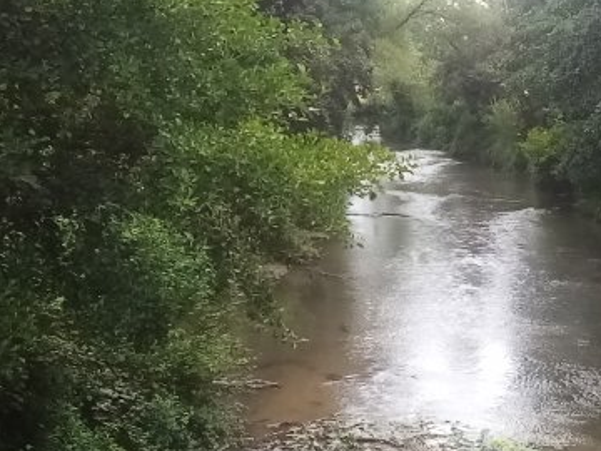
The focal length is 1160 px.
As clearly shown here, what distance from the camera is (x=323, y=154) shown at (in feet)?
35.1

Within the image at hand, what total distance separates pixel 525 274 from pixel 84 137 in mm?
14150

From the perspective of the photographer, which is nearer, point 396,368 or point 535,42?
point 396,368

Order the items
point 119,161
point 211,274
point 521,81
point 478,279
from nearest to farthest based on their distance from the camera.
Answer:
point 119,161, point 211,274, point 478,279, point 521,81

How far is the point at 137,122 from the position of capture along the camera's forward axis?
24.9 ft

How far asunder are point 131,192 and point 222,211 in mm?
2123

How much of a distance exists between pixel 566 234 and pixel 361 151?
15311mm

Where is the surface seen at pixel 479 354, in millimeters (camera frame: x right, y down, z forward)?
(2360, 1699, 14990)

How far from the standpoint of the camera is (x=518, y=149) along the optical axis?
37.0 meters

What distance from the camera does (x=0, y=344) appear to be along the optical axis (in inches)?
267

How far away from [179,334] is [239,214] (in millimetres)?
1580

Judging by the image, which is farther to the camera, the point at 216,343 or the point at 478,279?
the point at 478,279

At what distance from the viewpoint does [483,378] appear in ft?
45.7

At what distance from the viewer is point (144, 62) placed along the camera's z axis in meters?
7.56

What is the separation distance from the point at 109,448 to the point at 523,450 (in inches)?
273

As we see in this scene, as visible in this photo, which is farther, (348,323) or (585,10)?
(585,10)

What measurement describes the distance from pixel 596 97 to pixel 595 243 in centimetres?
316

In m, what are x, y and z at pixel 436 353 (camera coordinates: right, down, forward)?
(1.81, 1.70, 15.21)

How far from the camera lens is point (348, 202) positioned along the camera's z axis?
12200 millimetres

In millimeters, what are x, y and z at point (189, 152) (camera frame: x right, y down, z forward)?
(-764, -507, 8434)

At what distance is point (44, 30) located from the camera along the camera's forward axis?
7055mm

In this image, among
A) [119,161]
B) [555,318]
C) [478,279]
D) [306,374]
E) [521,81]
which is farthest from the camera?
[521,81]

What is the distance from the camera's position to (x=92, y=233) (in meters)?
7.58
